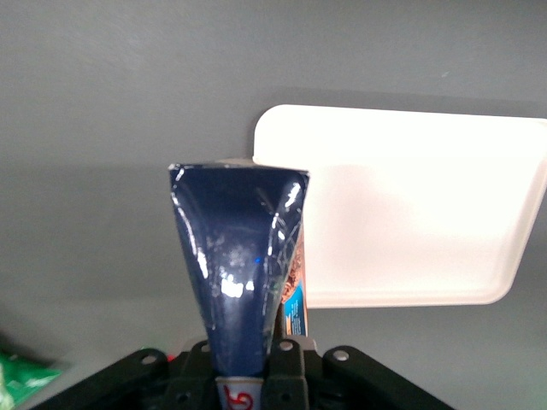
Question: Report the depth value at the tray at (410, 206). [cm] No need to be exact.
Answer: About 35cm.

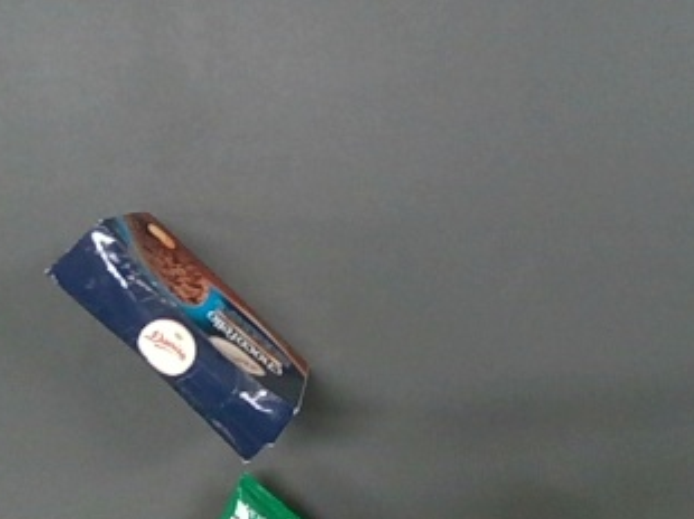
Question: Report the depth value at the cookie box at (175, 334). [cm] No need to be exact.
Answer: About 48cm.

